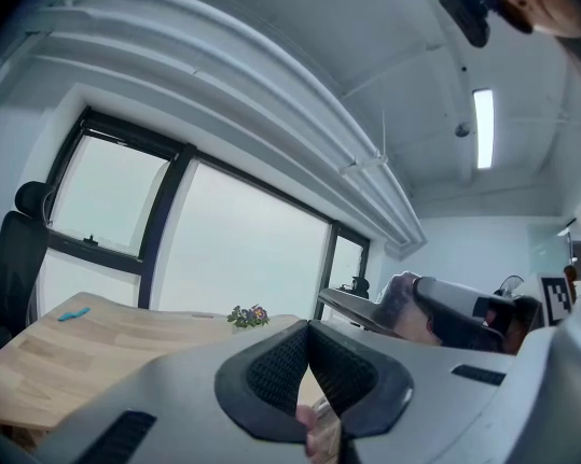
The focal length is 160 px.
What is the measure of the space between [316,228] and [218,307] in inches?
50.44

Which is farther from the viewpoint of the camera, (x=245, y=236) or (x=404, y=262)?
(x=404, y=262)

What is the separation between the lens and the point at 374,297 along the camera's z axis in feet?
6.749

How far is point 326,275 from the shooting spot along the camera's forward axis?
5.923 feet

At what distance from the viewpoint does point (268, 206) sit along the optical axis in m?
1.505

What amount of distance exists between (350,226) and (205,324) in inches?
75.22

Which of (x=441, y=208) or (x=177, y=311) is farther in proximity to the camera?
(x=441, y=208)

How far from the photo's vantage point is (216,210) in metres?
1.232

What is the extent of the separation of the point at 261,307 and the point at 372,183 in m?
1.365

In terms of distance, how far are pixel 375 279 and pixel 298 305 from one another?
50.41 inches

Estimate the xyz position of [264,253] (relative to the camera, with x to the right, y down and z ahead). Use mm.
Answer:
(-236, 194, 1460)

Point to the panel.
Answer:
(357,304)

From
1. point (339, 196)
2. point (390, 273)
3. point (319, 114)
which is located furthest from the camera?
point (390, 273)

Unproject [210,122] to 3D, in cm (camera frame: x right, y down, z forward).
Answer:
(-50.6, -69.4, 88.0)

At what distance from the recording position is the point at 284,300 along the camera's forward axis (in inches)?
61.34

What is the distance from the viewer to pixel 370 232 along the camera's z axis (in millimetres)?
2038

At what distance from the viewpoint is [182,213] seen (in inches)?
42.75

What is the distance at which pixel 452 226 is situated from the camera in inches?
83.54
